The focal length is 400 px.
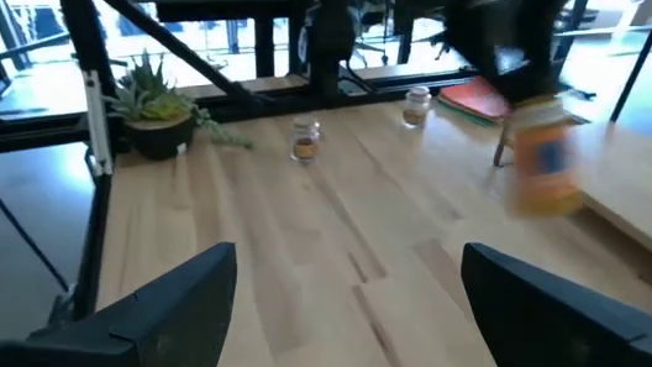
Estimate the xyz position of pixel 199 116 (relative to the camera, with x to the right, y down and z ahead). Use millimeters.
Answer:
(-191, -100, 601)

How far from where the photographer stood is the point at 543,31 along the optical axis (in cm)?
28.6

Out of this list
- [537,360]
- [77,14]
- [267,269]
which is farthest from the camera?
[77,14]

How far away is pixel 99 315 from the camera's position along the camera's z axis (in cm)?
6.5

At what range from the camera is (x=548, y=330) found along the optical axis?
74mm

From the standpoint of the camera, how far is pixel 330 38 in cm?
64.8

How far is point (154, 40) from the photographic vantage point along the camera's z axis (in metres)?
0.573

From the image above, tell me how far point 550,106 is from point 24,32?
360.0 centimetres

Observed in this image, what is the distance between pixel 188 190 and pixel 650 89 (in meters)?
3.721

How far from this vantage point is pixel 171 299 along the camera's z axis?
71mm

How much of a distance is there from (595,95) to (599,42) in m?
1.244

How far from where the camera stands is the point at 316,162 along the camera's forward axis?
0.579 meters

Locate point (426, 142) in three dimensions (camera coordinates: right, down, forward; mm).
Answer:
(158, -64, 638)

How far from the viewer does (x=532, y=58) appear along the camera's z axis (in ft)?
0.940

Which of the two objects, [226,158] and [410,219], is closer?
[410,219]

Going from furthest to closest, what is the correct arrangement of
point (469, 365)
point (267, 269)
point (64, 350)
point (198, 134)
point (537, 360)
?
point (198, 134)
point (267, 269)
point (469, 365)
point (537, 360)
point (64, 350)

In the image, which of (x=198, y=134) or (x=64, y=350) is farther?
(x=198, y=134)

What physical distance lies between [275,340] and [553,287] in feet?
0.971

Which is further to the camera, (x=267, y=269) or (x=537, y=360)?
(x=267, y=269)

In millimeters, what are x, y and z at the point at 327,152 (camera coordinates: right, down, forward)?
(2, -46, 603)

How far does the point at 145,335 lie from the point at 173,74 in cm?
58.6

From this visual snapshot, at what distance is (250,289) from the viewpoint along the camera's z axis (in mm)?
382

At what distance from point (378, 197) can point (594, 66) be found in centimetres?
384.8
